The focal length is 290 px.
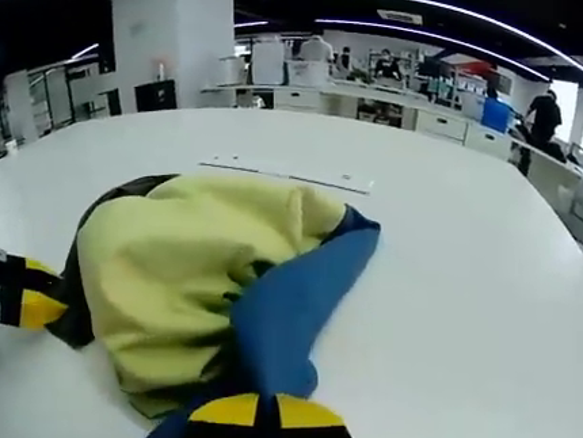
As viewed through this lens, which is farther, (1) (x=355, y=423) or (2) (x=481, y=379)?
(2) (x=481, y=379)

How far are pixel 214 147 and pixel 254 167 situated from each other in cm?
15.8

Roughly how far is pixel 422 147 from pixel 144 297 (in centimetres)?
73.4

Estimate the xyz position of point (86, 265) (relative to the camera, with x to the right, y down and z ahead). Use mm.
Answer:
(-128, 25, 144)

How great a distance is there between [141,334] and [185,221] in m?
0.08

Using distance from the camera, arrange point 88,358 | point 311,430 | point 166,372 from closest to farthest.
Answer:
1. point 311,430
2. point 166,372
3. point 88,358

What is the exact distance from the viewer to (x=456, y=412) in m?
0.13

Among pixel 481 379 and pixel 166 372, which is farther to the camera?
pixel 481 379

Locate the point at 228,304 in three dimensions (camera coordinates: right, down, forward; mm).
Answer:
(-39, 53, 171)

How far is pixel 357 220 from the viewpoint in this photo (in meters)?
0.29

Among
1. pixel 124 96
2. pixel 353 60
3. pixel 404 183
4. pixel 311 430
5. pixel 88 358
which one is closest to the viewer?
pixel 311 430

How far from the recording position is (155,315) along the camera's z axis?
13.4 centimetres

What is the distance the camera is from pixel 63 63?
3.82 metres

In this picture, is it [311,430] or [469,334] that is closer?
[311,430]

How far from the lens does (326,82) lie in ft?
7.61

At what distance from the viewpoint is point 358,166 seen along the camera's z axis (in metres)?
0.50

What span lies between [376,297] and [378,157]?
39.3 cm

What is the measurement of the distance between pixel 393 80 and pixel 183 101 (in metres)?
4.08

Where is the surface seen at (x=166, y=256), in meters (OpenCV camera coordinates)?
(-0.076, 0.022, 0.161)

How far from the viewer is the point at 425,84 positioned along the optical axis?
4.74 m

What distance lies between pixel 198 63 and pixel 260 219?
2.93 m

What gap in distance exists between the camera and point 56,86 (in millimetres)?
3909

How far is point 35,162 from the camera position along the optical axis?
0.66m
